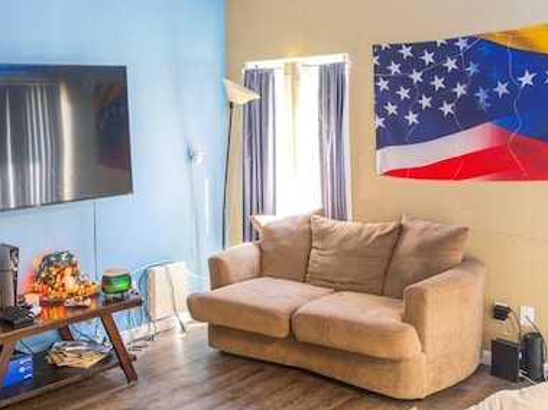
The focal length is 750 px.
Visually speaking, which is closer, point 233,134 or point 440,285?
point 440,285

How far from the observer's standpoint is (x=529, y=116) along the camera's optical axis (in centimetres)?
417

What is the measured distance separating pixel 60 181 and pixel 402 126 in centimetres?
210

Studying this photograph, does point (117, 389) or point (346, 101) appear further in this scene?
point (346, 101)

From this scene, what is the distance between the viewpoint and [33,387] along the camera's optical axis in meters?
3.71

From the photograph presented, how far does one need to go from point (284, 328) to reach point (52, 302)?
4.14ft

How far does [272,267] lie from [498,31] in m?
1.95

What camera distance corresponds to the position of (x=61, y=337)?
4381 millimetres

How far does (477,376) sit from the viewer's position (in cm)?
422

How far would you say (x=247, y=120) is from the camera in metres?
5.37

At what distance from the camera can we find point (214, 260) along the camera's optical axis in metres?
4.60

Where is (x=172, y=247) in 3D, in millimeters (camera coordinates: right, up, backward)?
(-703, -296, -5149)

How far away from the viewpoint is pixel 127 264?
4.81 metres

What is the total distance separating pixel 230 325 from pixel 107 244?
99 centimetres

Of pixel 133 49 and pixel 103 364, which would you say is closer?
pixel 103 364

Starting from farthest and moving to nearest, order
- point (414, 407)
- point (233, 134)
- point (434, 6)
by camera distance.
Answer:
1. point (233, 134)
2. point (434, 6)
3. point (414, 407)

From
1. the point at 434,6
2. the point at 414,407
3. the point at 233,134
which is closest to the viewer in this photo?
the point at 414,407

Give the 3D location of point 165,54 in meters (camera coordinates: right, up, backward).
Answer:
(-0.73, 1.01, -4.99)

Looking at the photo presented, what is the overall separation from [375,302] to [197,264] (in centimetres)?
166

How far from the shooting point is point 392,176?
4.75 meters

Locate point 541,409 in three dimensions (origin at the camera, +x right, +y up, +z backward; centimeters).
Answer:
(84, -65, -241)

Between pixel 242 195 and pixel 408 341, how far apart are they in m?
2.15

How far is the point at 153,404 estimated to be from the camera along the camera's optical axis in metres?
3.81
